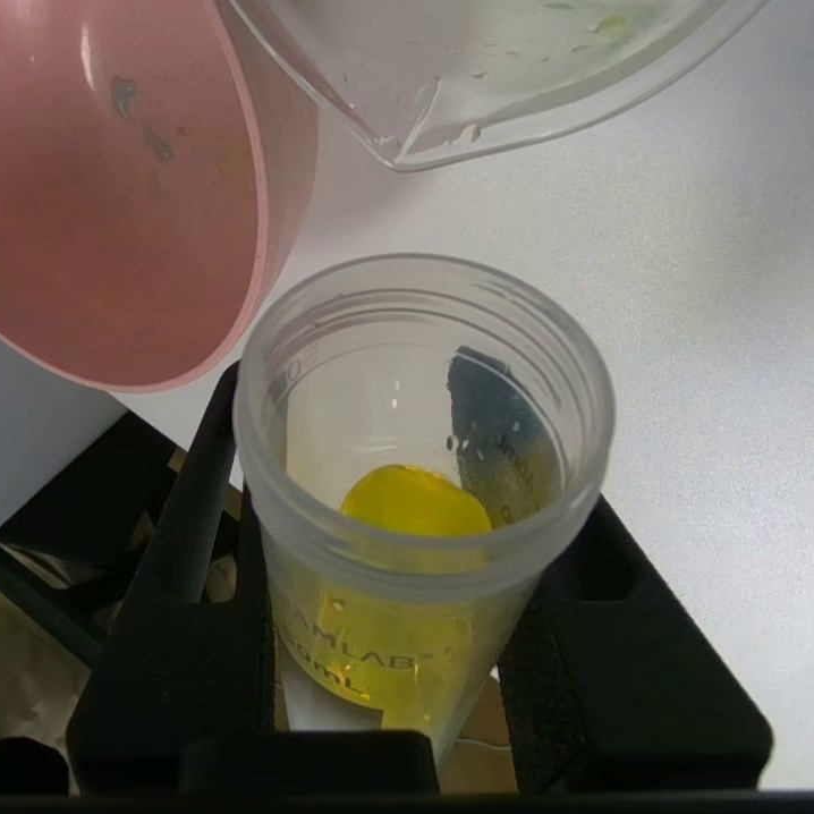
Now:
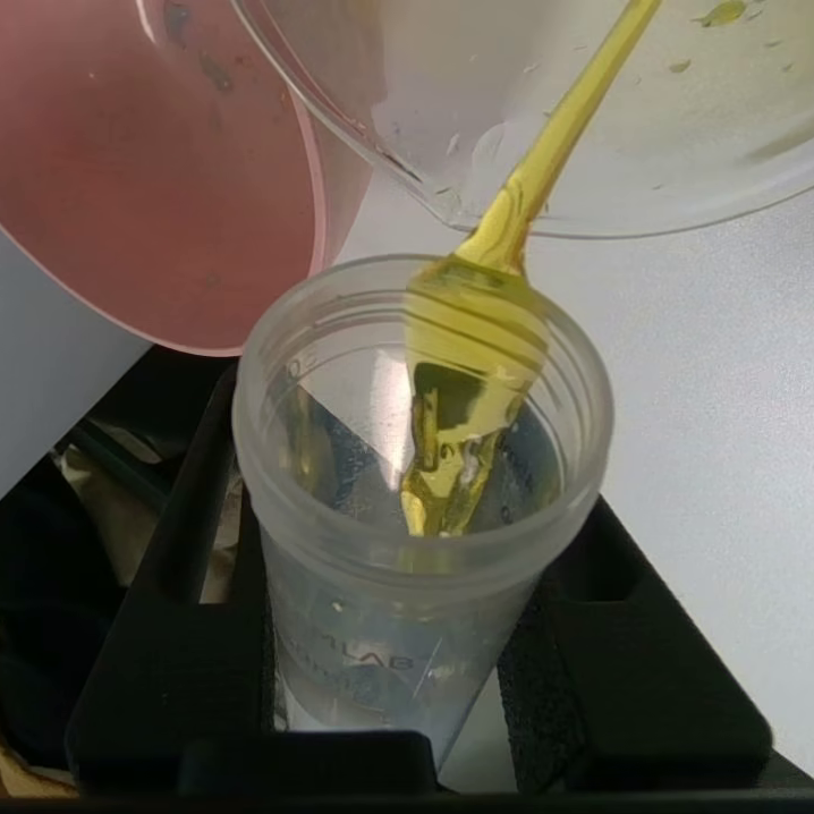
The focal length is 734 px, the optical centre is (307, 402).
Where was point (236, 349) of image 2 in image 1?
[175, 384]
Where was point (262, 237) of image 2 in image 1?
[199, 291]
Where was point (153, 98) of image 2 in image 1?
[97, 167]
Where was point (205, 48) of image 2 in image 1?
[150, 121]
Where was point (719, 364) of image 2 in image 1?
[627, 407]
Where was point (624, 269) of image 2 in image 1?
hidden
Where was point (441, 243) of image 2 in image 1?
hidden
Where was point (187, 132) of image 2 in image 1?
[128, 199]
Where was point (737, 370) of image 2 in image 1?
[644, 411]
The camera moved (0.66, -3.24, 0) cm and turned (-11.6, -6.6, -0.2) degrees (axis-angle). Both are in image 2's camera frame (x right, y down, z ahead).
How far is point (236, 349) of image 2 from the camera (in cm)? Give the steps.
Match in image 1: (175, 384)
Lens distortion: small
Corrected for the turn = (175, 384) rotated by (11.6, 6.6, 0.2) degrees = (259, 233)
Shift in y = 233 - 349 = -116 px
Pixels from centre = 233 - 402 = -169 px
Depth = (focal length * move down - pixels from centre * move ahead) / shift = (734 * (-3.24) - (-169) * 0) / (-116) = (-2378.16 - 0) / (-116) = -2378.16 / (-116) = 20.5 cm
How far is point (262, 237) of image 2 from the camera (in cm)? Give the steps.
Match in image 1: (199, 291)
Lens distortion: small
Corrected for the turn = (199, 291) rotated by (11.6, 6.6, 0.2) degrees = (282, 134)
Shift in y = 134 - 237 = -103 px
Pixels from centre = 134 - 402 = -268 px
Depth = (focal length * move down - pixels from centre * move ahead) / shift = (734 * (-3.24) - (-268) * 0) / (-103) = (-2378.16 - 0) / (-103) = -2378.16 / (-103) = 23.1 cm
